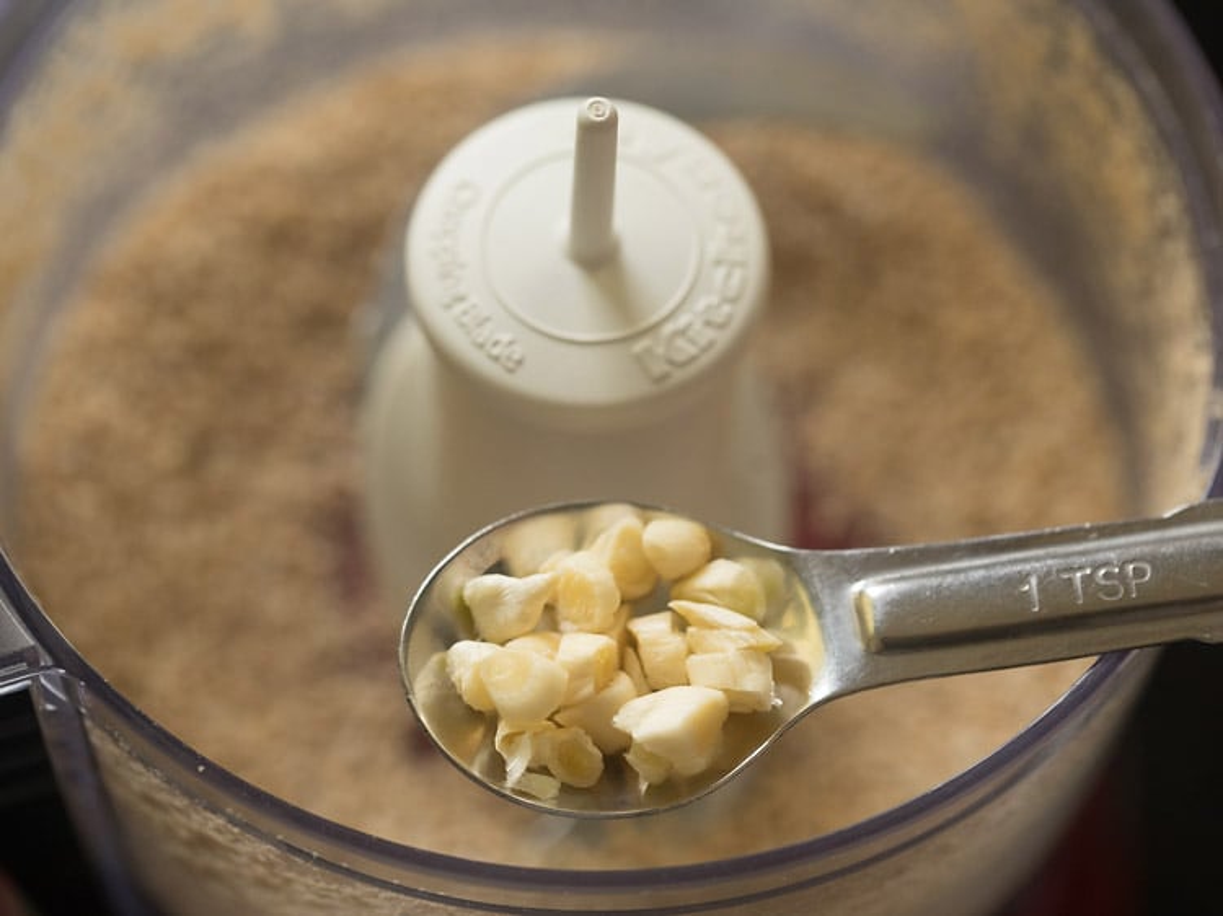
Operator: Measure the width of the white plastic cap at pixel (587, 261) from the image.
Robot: About 45 mm
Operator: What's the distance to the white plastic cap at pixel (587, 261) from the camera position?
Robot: About 310 mm
